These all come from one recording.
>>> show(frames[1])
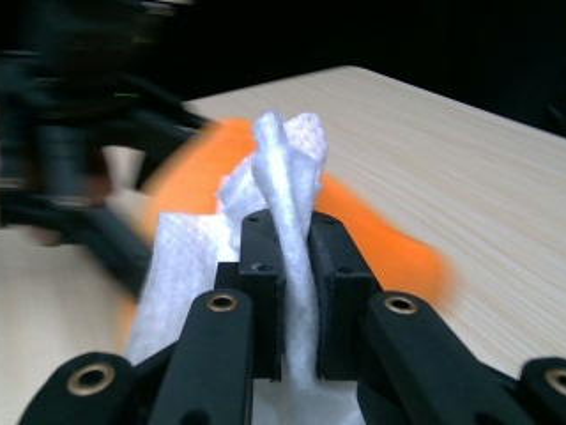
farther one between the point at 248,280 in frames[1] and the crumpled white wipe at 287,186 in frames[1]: The crumpled white wipe at 287,186 in frames[1].
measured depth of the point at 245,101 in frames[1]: 21.2 inches.
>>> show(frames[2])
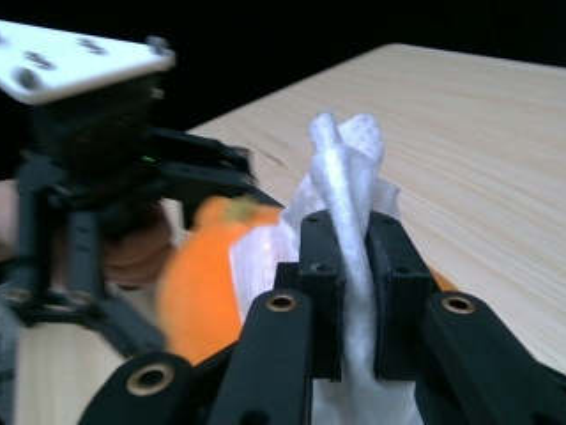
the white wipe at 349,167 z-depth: 4.4 inches.
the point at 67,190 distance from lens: 7.0 inches.
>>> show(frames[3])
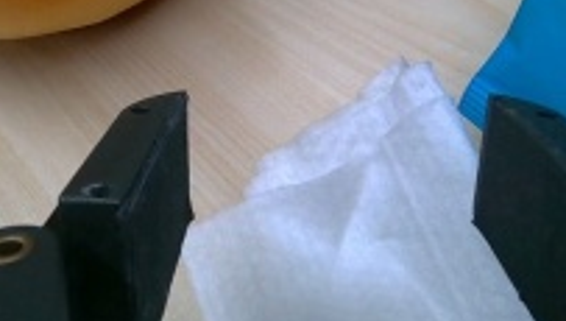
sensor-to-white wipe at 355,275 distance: 5.7 inches.
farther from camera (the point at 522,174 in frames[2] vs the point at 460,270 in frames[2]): The point at 522,174 in frames[2].
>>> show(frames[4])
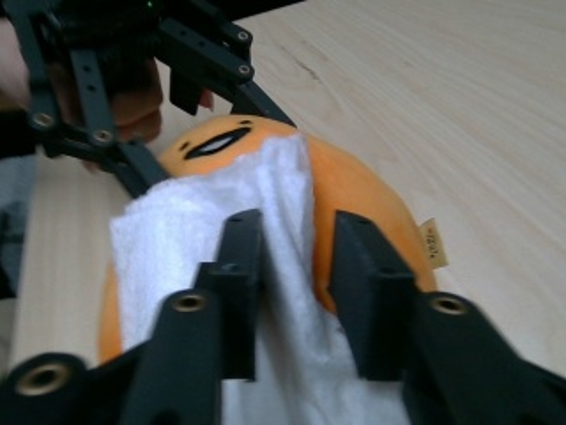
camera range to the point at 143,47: 7.0 inches.
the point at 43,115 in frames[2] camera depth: 6.1 inches.
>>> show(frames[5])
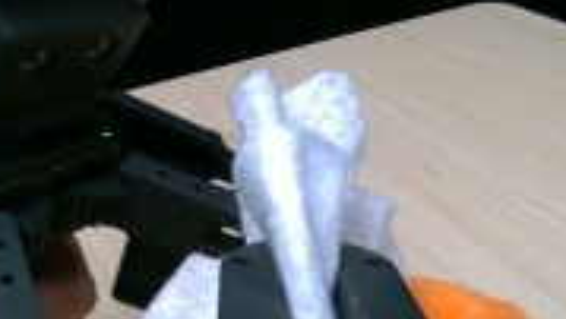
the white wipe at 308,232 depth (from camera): 3.8 inches.
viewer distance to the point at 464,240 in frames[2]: 10.3 inches.
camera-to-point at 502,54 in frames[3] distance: 5.4 inches.
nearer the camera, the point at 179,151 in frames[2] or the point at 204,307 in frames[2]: The point at 204,307 in frames[2].
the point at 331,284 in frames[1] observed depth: 2.9 inches.
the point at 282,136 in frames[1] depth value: 5.3 inches.
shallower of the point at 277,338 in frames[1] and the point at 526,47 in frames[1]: The point at 277,338 in frames[1].
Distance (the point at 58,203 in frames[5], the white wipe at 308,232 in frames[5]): 3.7 inches.
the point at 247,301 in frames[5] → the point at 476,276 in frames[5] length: 10.7 inches.
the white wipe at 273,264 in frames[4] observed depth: 3.4 inches.
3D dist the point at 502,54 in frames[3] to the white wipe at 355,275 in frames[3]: 2.4 inches.
